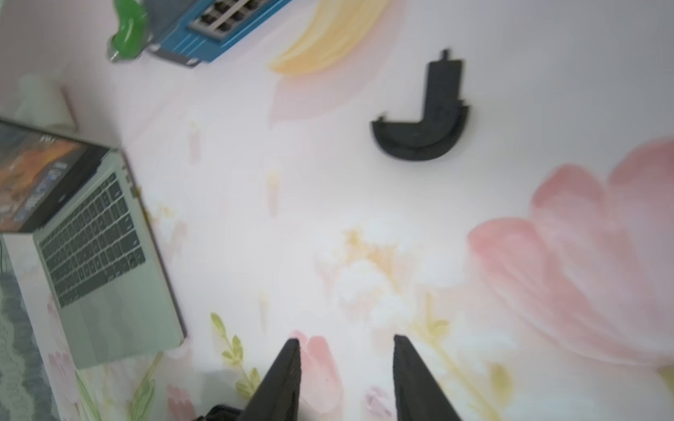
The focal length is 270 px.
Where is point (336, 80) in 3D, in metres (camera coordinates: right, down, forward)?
(0.000, -0.083, 0.181)

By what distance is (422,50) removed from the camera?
155 mm

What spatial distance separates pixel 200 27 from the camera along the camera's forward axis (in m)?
0.190

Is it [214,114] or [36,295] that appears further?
[36,295]

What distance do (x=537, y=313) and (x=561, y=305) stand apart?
0.012m

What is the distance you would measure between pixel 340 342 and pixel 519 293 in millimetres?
129

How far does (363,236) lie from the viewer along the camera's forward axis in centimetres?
19.1

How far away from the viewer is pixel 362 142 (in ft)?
0.592

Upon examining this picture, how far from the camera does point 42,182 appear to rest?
0.331 meters

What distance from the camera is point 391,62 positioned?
0.163 metres

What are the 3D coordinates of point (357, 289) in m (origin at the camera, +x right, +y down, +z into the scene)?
(0.016, 0.053, 0.200)

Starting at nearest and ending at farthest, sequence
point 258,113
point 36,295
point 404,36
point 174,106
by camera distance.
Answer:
point 404,36 → point 258,113 → point 174,106 → point 36,295

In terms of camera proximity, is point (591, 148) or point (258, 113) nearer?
point (591, 148)

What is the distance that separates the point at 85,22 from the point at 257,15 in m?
0.261

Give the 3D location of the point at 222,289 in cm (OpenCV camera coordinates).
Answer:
(-11.0, 7.1, 26.8)

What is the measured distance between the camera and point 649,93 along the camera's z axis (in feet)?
0.379

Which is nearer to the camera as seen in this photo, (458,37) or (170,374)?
(458,37)

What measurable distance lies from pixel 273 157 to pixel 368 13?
0.115m

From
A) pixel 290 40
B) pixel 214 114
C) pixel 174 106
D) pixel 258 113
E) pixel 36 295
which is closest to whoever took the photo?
pixel 290 40

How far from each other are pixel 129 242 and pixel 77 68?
0.681 ft

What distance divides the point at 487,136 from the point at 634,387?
0.140 meters

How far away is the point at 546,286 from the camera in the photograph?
14.6cm

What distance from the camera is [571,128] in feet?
0.426
